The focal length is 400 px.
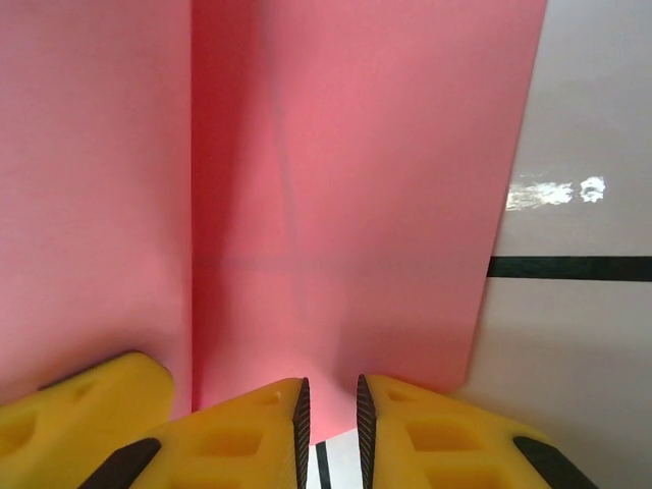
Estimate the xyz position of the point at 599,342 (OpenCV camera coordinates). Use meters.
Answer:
(0.046, 0.016, 0.066)

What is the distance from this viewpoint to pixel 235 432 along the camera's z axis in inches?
2.73

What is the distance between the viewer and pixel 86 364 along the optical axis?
9.4 cm

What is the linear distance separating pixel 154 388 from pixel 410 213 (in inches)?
2.91

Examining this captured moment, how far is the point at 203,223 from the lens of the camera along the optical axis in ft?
0.395

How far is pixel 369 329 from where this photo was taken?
0.094 m

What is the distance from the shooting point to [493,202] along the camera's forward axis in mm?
73

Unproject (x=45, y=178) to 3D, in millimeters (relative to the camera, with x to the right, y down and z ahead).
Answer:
(-52, -13, 74)

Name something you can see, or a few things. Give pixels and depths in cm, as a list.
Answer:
- paper (357,183): 8.8 cm

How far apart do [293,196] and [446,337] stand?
4.8 centimetres

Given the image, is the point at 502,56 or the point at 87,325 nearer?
the point at 502,56

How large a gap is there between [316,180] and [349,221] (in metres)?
0.013

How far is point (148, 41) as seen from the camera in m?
0.084

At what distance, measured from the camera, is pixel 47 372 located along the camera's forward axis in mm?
87

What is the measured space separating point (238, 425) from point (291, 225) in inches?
1.93

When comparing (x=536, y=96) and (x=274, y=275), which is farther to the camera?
(x=274, y=275)

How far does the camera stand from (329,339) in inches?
4.00
